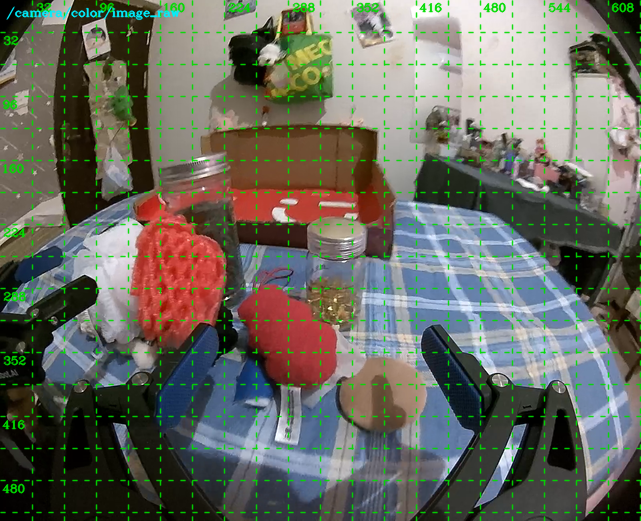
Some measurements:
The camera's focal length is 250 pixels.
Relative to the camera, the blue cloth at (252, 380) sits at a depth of 13 cm.
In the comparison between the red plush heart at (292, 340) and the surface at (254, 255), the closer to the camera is the red plush heart at (292, 340).
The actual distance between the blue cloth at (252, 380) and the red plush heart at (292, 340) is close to 4 cm.
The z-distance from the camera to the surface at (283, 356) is 12 cm.
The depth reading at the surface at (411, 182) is 133 cm.
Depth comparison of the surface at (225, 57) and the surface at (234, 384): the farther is the surface at (225, 57).
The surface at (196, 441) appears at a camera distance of 10 cm.
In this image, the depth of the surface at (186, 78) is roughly 113 cm.
